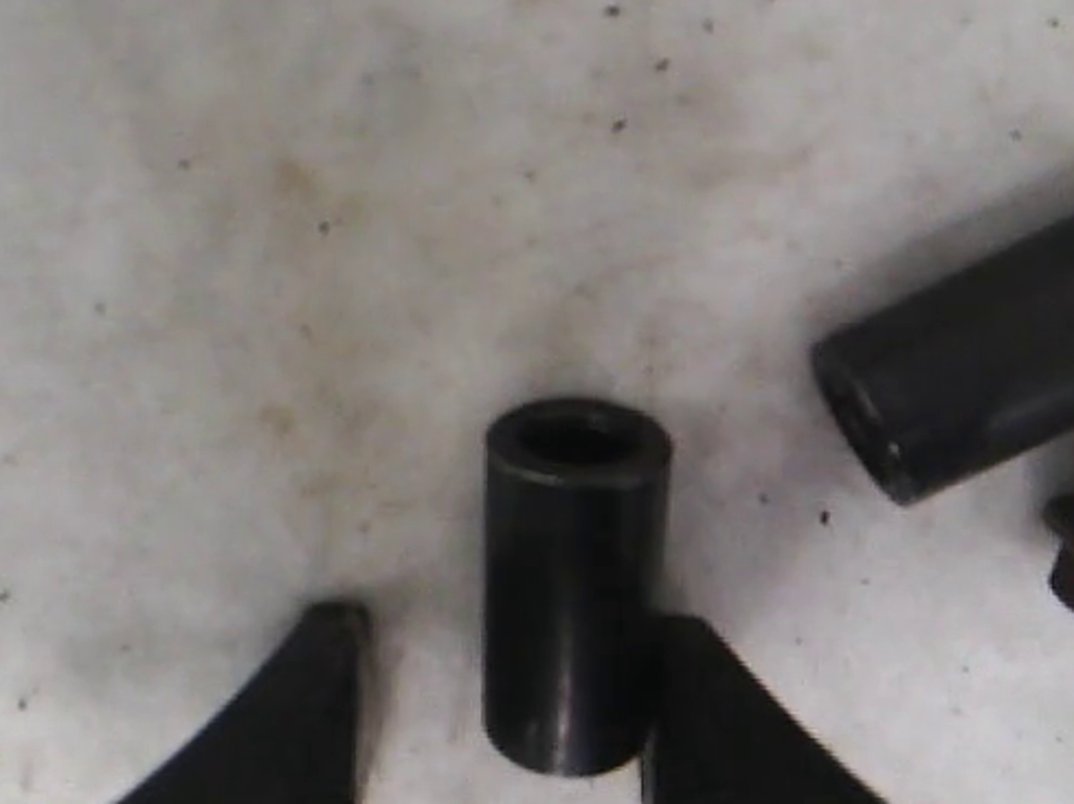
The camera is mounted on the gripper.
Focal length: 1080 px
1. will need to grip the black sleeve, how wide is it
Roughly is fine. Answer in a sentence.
I'd estimate 16 millimetres.
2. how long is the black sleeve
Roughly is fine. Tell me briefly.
Best guess, 37 millimetres.
